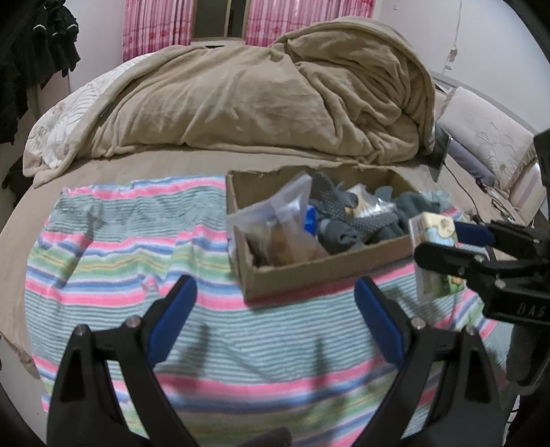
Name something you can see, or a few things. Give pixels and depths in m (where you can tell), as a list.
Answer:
- striped towel (120,261): 0.195 m
- beige duvet (275,102): 0.387 m
- pack (438,229): 0.122 m
- box (310,271): 0.168 m
- clear bag (279,223)

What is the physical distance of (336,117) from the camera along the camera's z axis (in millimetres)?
419

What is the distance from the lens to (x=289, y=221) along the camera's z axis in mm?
146

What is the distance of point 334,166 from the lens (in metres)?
0.259

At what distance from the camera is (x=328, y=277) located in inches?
7.70

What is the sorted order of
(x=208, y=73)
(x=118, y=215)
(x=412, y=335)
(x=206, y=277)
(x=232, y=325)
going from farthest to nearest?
(x=208, y=73)
(x=118, y=215)
(x=206, y=277)
(x=232, y=325)
(x=412, y=335)

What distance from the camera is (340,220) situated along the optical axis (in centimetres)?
22.2

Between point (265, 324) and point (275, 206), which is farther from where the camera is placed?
point (265, 324)

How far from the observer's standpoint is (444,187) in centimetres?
53.8

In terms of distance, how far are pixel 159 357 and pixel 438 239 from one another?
17.9 centimetres

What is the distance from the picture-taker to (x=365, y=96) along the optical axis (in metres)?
0.409

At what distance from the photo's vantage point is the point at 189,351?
0.133 meters

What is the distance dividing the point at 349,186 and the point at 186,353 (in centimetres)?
27.4

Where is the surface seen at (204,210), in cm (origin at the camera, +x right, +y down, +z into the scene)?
(-8.7, -1.6, 25.2)

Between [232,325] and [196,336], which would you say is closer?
[196,336]

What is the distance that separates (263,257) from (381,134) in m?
0.491

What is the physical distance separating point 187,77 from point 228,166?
0.893 ft

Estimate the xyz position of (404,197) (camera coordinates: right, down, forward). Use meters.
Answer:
(0.165, -0.033, 0.234)
